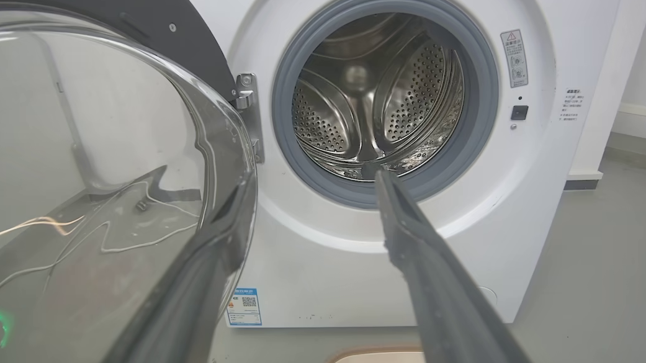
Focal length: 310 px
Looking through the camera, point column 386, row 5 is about 0.389 m away.
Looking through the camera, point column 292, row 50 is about 0.419 m away.
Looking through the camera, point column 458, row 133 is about 0.501 m away.
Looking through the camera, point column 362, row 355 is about 0.489 m away.
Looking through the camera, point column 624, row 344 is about 0.625 m away.
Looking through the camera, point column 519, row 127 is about 0.466 m away.
